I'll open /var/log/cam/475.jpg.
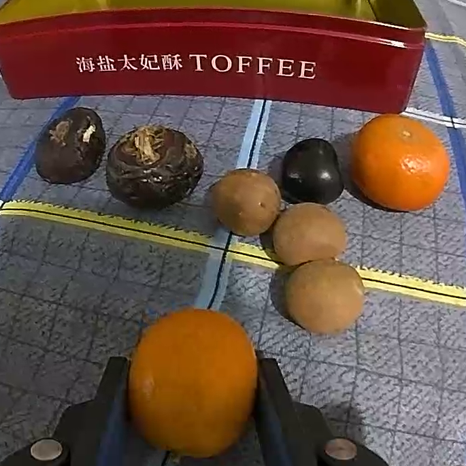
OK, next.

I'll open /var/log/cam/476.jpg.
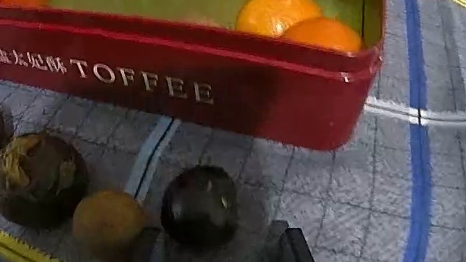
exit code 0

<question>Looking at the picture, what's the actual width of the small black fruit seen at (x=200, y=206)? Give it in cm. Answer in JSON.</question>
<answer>{"estimate_cm": 2.4}</answer>
